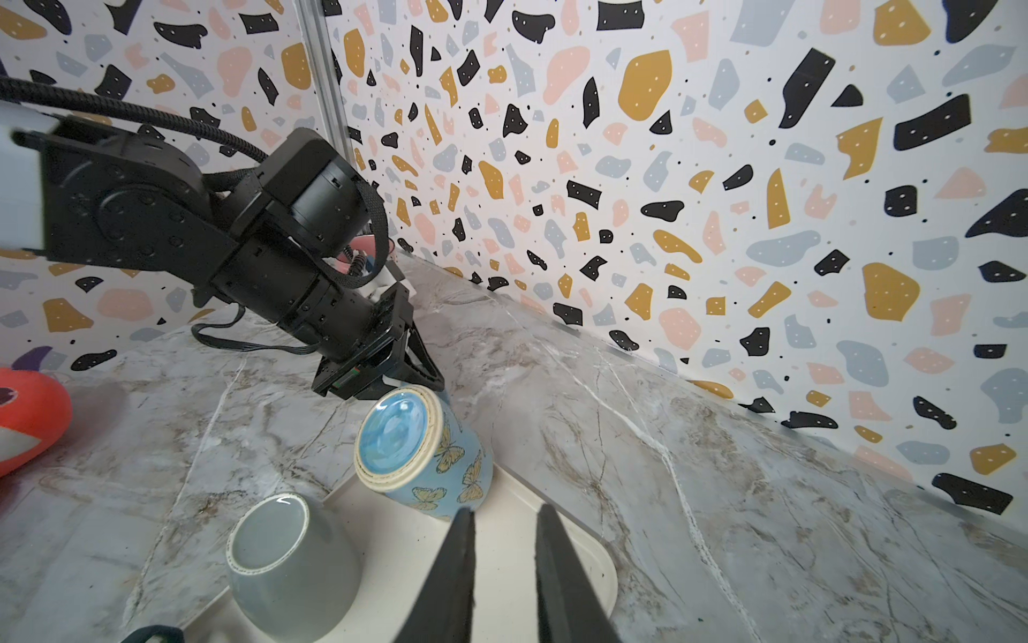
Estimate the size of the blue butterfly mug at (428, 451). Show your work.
Actual span ≈ 12.4 cm
Edge pixels: (363, 422), (491, 480)
Span in pixels = √((491 - 363)² + (480 - 422)²) = 141 px
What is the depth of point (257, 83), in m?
0.60
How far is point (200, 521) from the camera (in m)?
0.36
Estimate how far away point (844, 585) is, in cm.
33.1
